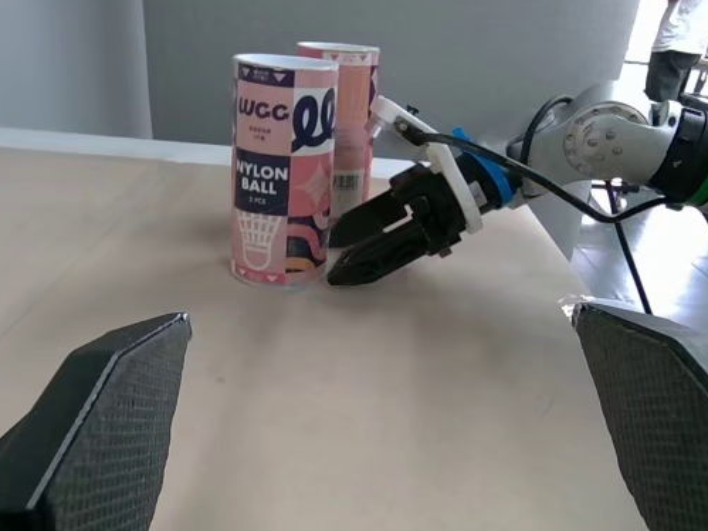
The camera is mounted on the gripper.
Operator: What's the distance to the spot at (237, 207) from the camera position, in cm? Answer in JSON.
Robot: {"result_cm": 38.3}
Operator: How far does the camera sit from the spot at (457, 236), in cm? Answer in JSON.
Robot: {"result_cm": 39.0}
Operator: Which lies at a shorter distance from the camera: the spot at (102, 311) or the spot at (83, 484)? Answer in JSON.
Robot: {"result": "spot at (83, 484)"}
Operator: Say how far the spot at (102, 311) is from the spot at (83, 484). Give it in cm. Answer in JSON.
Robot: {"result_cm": 31.6}
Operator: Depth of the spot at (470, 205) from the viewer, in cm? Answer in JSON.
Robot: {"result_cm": 37.8}
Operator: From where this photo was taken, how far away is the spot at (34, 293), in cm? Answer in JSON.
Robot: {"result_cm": 36.3}
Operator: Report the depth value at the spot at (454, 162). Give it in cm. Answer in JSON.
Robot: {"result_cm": 37.8}
